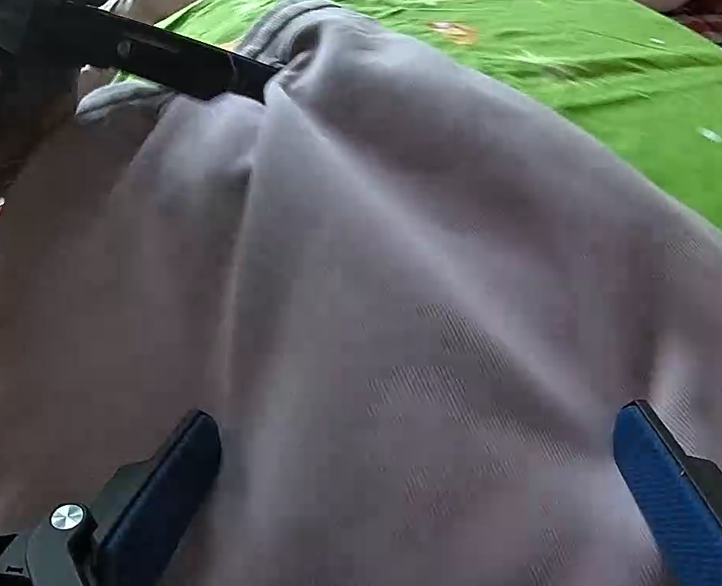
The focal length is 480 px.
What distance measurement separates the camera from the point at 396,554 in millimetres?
108

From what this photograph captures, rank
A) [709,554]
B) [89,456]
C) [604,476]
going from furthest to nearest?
1. [89,456]
2. [604,476]
3. [709,554]

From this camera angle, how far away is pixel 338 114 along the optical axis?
199mm

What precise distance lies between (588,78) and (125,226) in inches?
12.96

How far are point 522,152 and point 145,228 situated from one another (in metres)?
0.15

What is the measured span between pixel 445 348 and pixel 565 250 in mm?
56

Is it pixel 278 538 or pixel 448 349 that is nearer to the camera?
pixel 278 538

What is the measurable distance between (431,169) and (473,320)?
0.07 meters

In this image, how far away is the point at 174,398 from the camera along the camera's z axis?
0.14 meters

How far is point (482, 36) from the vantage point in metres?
0.37

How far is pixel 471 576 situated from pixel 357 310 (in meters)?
0.08

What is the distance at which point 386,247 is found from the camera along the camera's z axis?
0.15 metres

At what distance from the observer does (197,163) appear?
19.8 centimetres

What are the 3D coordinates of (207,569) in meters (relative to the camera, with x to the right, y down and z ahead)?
(-0.044, 0.074, 0.110)

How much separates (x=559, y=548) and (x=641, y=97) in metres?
0.32

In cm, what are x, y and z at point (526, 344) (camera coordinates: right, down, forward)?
(4.8, 1.5, 13.5)

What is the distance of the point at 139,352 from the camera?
0.504ft

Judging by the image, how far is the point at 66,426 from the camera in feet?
0.46

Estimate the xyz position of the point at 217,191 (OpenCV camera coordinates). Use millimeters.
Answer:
(-59, -41, 187)

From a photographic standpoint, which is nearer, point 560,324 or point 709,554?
point 709,554

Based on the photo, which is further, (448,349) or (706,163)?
(706,163)

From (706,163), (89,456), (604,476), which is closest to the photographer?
(604,476)

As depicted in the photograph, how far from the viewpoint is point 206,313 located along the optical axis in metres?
0.16
